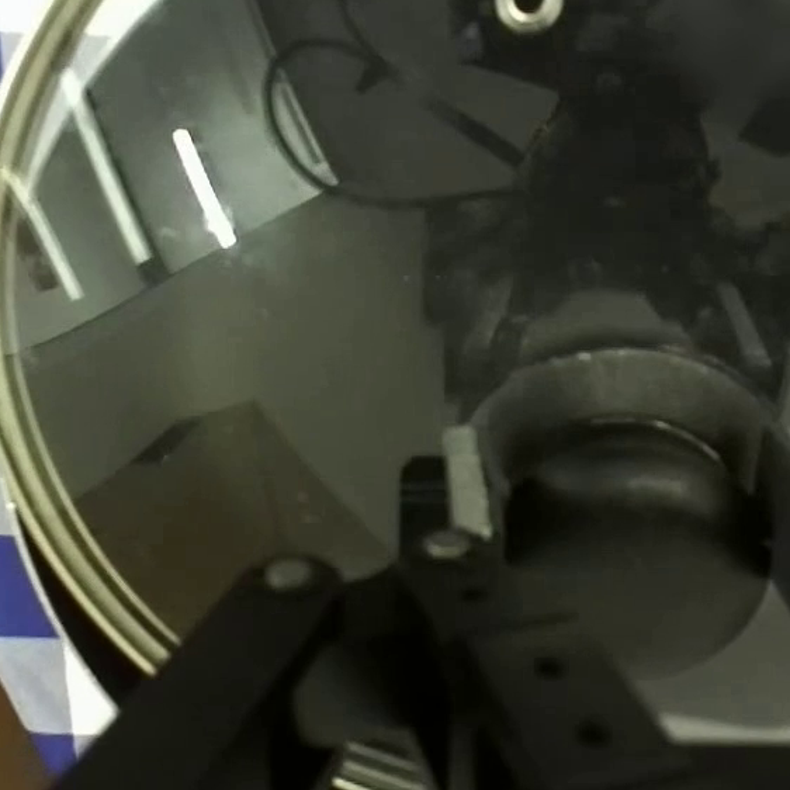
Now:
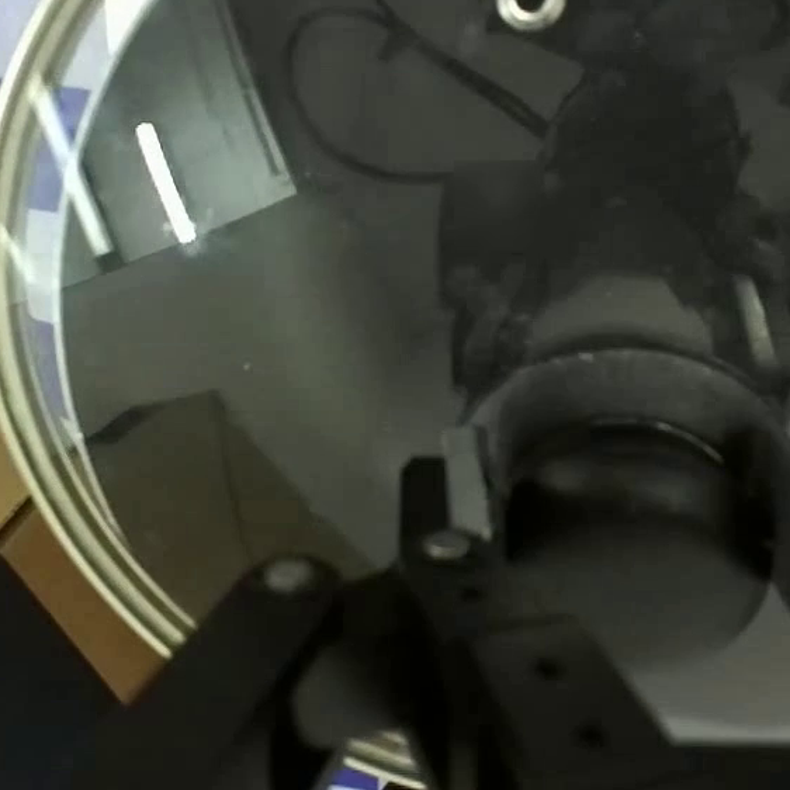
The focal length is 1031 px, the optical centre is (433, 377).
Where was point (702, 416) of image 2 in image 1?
moved
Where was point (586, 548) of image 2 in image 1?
moved
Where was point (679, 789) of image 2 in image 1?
on the gripper
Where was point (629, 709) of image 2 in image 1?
on the gripper
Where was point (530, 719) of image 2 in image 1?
on the gripper
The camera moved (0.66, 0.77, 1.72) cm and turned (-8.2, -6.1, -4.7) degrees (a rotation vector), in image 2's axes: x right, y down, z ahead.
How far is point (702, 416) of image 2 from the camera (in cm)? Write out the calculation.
In image 1: it moved, so can't triangulate
Estimated depth ≈ 16.6 cm
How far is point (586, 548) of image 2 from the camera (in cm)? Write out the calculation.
In image 1: it moved, so can't triangulate
Estimated depth ≈ 15.6 cm
